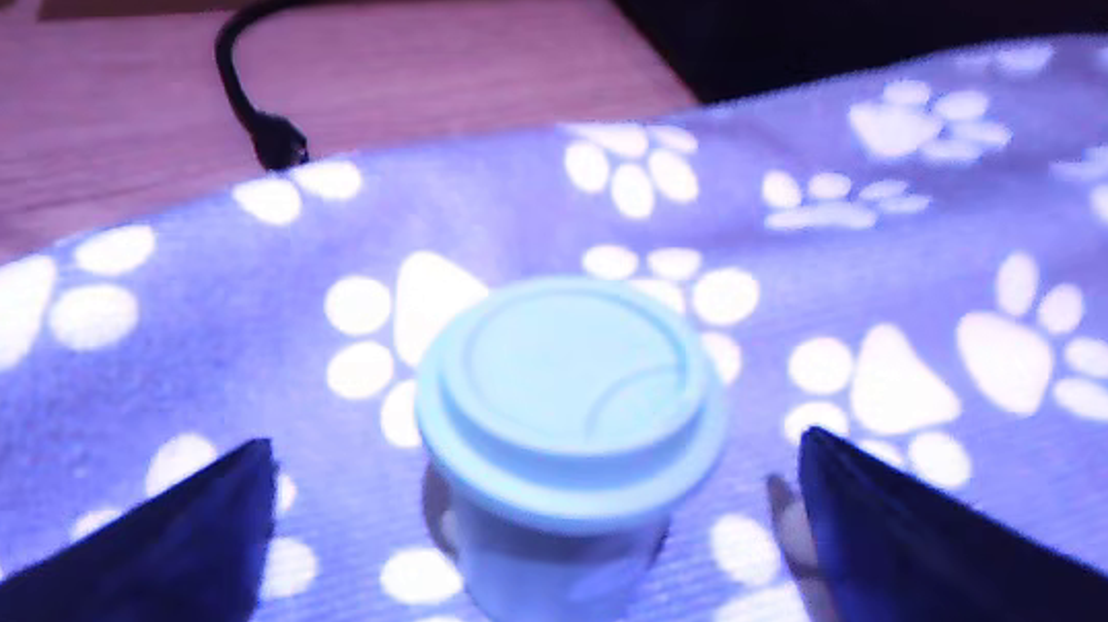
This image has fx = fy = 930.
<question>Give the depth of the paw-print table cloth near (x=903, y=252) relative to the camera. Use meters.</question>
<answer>about 0.169 meters</answer>
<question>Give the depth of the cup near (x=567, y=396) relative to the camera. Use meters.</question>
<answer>about 0.102 meters</answer>
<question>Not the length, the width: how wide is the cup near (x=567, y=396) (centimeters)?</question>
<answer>about 3.2 centimeters</answer>
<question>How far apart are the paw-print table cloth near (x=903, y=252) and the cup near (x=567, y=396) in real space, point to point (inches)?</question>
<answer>about 3.8 inches</answer>
